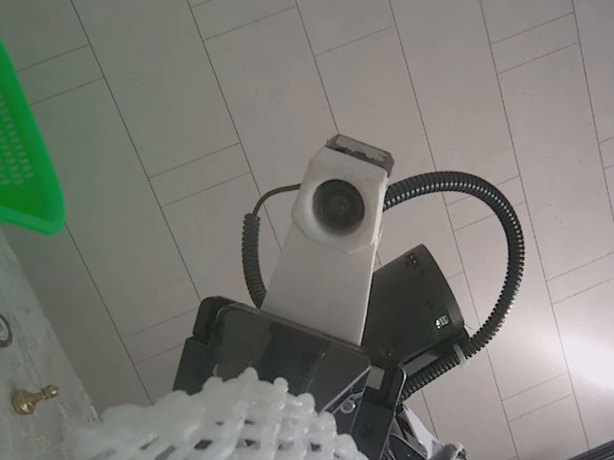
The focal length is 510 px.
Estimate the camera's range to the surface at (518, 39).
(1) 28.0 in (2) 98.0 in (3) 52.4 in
1
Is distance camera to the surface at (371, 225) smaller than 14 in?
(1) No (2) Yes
2
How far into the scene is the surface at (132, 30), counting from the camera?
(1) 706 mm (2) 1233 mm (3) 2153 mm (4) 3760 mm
1
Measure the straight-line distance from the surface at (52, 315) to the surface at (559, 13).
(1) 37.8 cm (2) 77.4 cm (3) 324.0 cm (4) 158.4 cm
2
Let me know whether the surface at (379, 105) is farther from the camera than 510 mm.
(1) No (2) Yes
2
